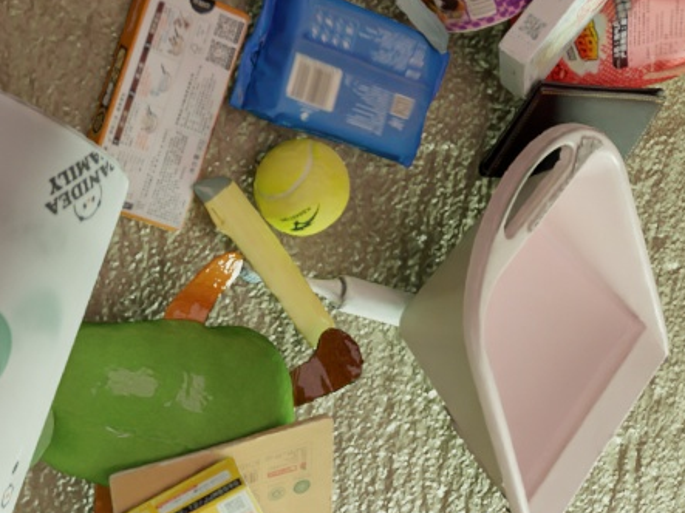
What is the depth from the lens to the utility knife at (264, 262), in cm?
95.5
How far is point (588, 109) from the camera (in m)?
1.054
